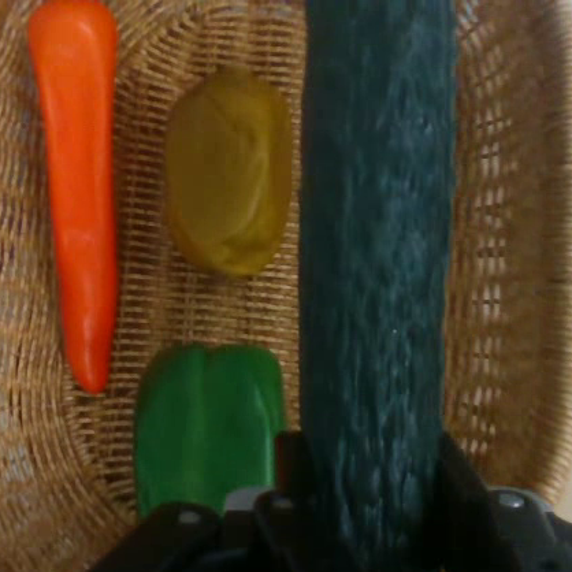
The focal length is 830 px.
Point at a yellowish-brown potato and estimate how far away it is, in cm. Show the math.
Position in the image: (230, 171)
Opposite edges: (226, 275), (231, 66)
Apparent size = sqrt((231 - 226)^2 + (275 - 66)^2) = 209 px
True size: about 9.2 cm
Distance = focal length * true size / apparent size = 830 * 9.2 / 209 = 36.5 cm
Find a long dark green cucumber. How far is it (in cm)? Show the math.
Position in the image: (377, 247)
Opposite edges: (299, 298), (443, 302)
Apparent size = sqrt((443 - 299)^2 + (302 - 298)^2) = 144 px
True size: about 2.6 cm
Distance = focal length * true size / apparent size = 830 * 2.6 / 144 = 15.0 cm
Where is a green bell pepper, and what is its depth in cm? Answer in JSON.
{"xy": [207, 424], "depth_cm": 32.6}
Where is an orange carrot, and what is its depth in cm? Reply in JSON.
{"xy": [77, 177], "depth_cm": 36.6}
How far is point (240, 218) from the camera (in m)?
0.344
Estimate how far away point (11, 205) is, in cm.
39.3
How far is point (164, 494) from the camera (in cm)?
32.3
